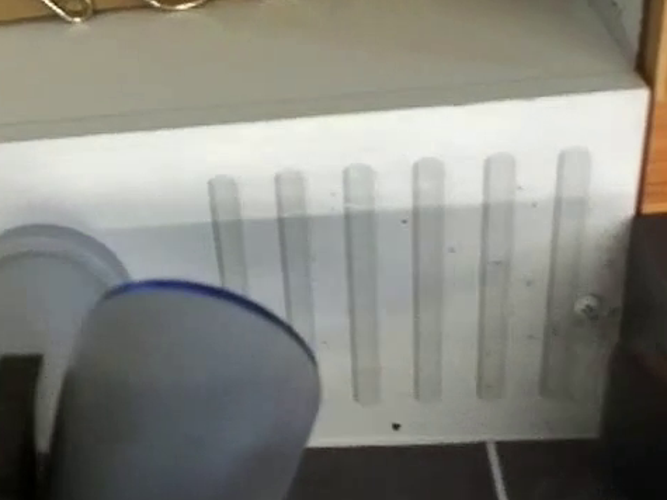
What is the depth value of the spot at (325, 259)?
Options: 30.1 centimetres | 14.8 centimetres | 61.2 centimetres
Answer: 30.1 centimetres
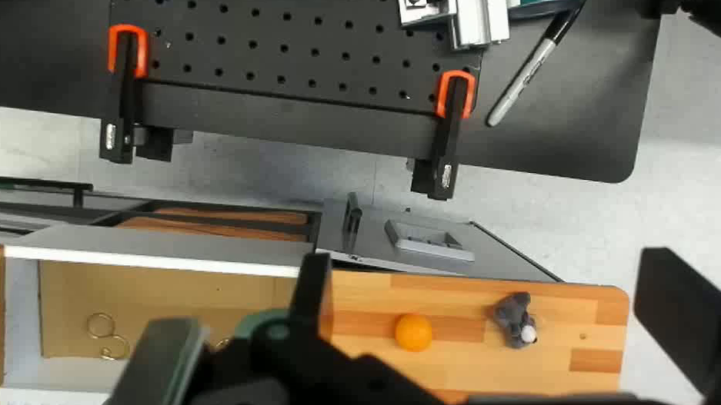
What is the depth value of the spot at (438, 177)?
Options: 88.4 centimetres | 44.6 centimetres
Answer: 44.6 centimetres
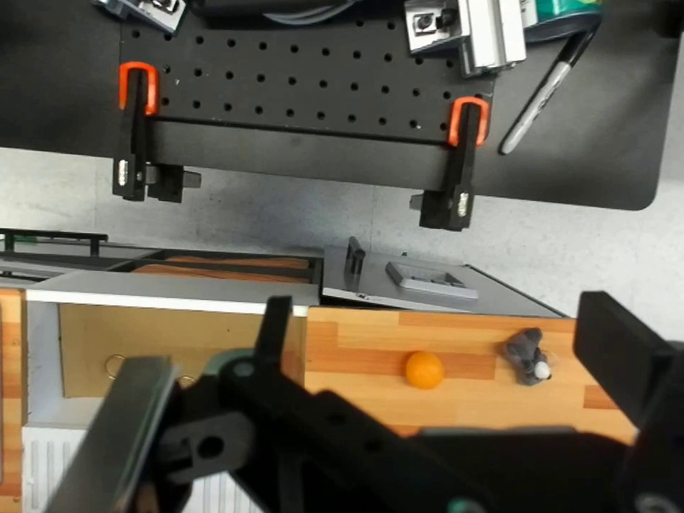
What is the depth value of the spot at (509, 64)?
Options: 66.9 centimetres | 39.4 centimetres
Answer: 39.4 centimetres
